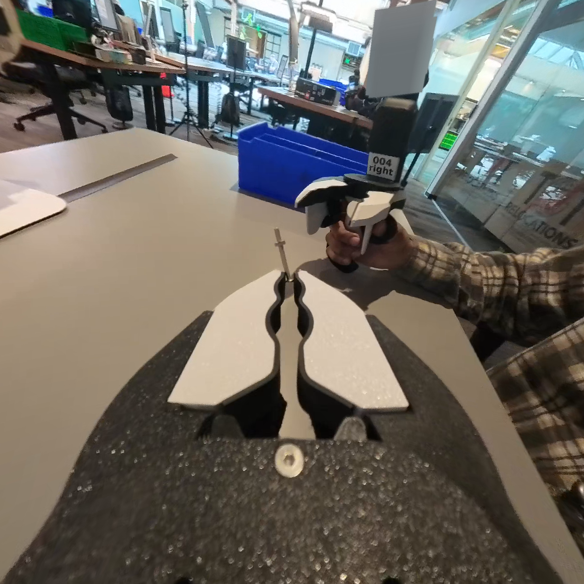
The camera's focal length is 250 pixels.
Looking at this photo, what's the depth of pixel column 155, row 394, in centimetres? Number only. 6
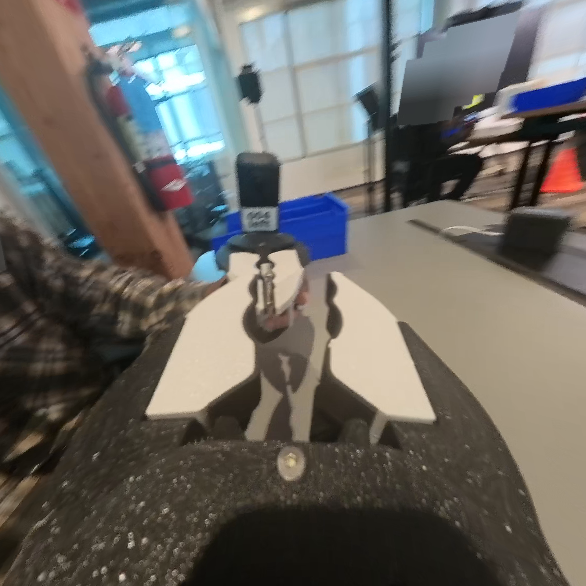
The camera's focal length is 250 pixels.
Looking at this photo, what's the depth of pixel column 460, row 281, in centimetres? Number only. 38
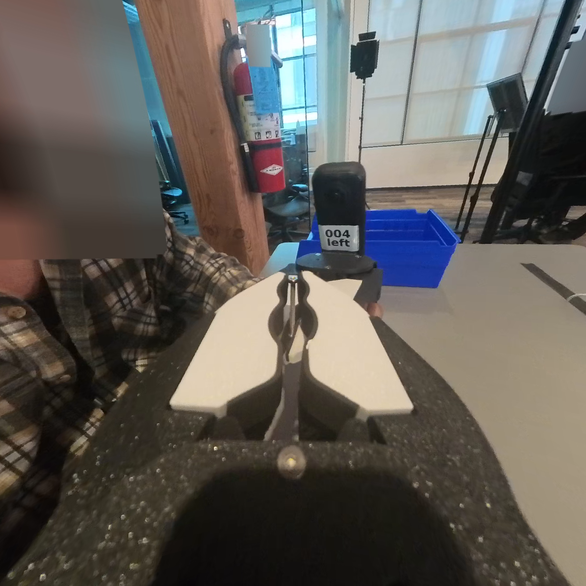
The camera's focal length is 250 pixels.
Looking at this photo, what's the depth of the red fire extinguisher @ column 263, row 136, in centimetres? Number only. 66
